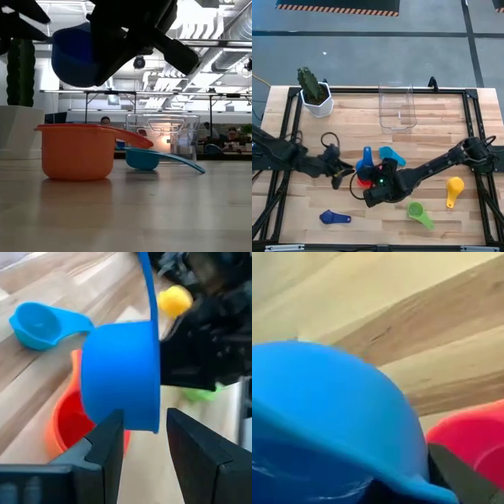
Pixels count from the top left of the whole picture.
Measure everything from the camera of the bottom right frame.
Input: Depth reading at point (397, 324)?
A) 436mm B) 273mm
Output: B) 273mm
Input: Checking: how far is point (429, 399) from my camera right now?
A) 100mm B) 157mm C) 246mm
Output: C) 246mm
Input: How much distance lies between point (413, 299) and point (429, 399), point to point?
A) 75mm B) 43mm
Output: A) 75mm
Input: Which is closer to where the photo was taken from, point (351, 306) or point (413, 299)?
A) point (351, 306) B) point (413, 299)
Output: B) point (413, 299)
Input: From where this photo was taken, how far away is point (410, 497)?
A) 244mm B) 456mm C) 130mm D) 70mm
Output: D) 70mm
Input: does point (387, 474) exceed 49mm in distance from the camera
A) No B) Yes
Output: B) Yes
Input: how far away is point (387, 474) from point (420, 318)
A) 419mm B) 200mm
Output: B) 200mm
